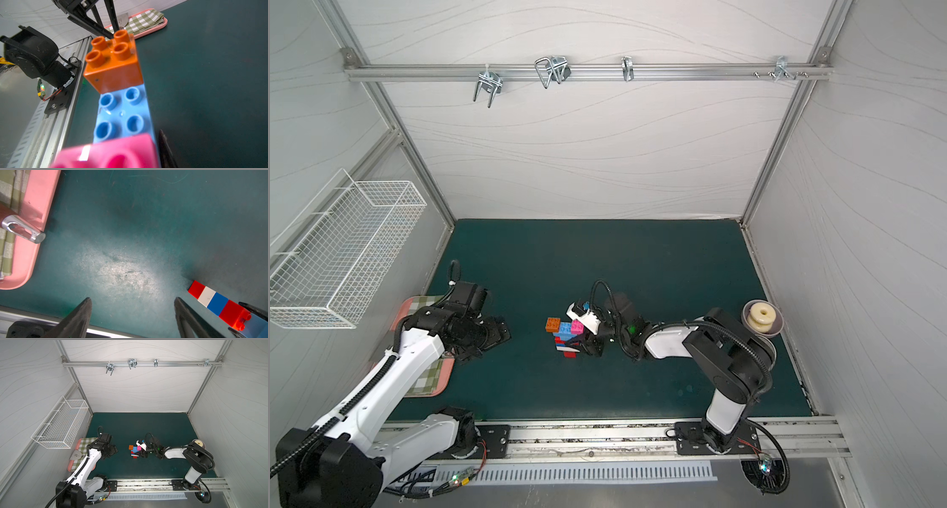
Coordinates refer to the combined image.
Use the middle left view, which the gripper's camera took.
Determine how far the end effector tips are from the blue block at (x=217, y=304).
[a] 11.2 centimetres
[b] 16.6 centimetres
[b] 16.6 centimetres
